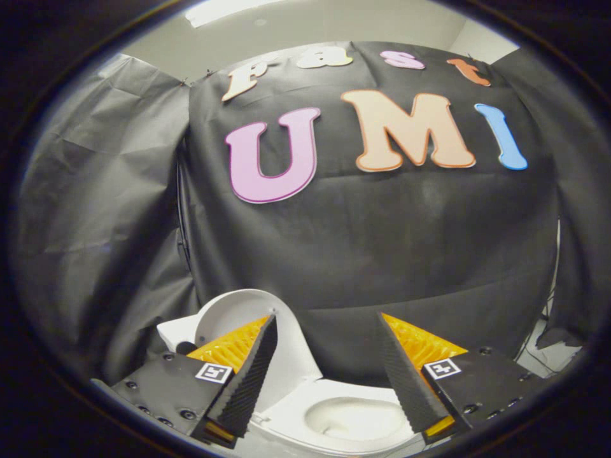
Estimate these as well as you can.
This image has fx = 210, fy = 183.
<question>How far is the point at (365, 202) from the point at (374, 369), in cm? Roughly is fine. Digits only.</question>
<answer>63</answer>
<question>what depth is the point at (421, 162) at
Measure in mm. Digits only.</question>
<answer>436</answer>
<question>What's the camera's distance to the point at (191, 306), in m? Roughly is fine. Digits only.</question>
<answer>0.70</answer>
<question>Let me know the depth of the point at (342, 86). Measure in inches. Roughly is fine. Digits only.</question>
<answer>19</answer>
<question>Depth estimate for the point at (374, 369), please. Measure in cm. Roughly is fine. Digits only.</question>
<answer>53</answer>
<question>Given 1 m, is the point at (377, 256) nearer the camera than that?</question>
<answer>Yes</answer>
